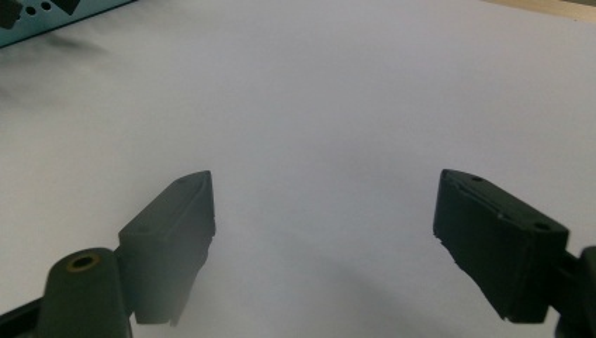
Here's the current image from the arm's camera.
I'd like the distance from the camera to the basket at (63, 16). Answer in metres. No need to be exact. 0.33 meters
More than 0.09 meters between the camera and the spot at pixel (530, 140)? Yes
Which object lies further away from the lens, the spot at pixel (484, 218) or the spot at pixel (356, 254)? The spot at pixel (356, 254)
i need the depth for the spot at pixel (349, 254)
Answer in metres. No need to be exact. 0.15 meters
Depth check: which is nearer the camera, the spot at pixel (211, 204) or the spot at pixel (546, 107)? The spot at pixel (211, 204)
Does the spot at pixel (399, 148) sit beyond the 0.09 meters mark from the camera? Yes
